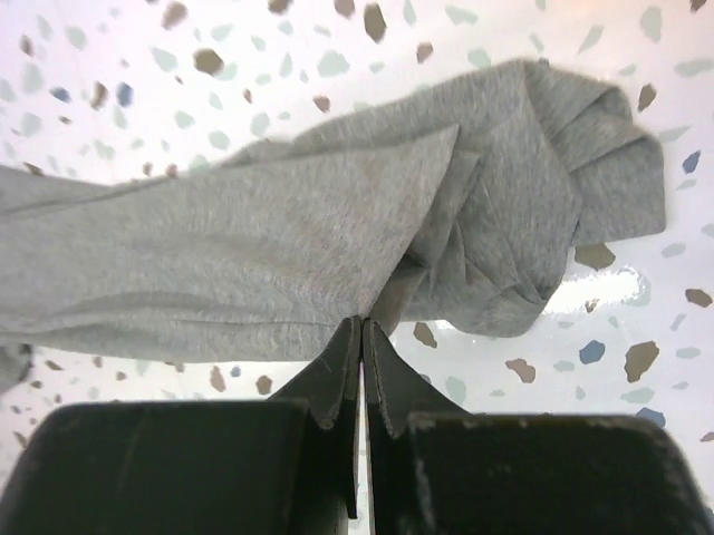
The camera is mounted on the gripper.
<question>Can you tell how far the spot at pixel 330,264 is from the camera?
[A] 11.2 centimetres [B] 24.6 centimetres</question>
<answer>[B]</answer>
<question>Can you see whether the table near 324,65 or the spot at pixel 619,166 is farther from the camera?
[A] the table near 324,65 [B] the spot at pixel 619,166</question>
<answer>[A]</answer>
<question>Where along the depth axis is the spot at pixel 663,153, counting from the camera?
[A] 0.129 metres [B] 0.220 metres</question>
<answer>[B]</answer>
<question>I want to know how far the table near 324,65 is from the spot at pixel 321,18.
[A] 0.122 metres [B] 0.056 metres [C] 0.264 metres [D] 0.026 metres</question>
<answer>[D]</answer>
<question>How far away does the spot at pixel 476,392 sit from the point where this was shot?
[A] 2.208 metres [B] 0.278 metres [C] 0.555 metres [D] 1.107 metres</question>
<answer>[B]</answer>
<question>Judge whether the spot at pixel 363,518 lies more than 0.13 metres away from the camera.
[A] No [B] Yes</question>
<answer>[A]</answer>
